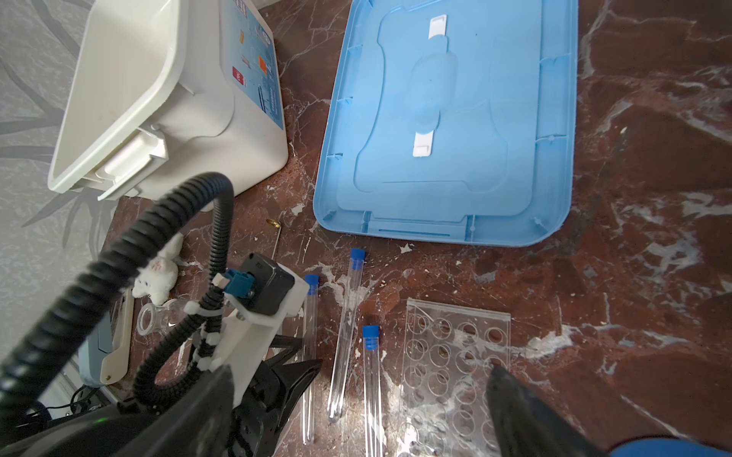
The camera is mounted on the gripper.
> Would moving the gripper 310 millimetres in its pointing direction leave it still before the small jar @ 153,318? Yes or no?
no
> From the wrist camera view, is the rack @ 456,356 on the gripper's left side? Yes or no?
no
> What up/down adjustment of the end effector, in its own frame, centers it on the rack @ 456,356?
The up/down move of the end effector in its own frame that lines it up with the rack @ 456,356 is 102 millimetres down.
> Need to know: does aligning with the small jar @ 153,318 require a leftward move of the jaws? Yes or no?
yes
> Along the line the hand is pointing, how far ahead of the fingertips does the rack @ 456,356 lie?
Estimated 89 millimetres.
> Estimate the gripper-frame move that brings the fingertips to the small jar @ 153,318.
It's 236 millimetres left, 135 millimetres down and 167 millimetres forward in the gripper's frame.
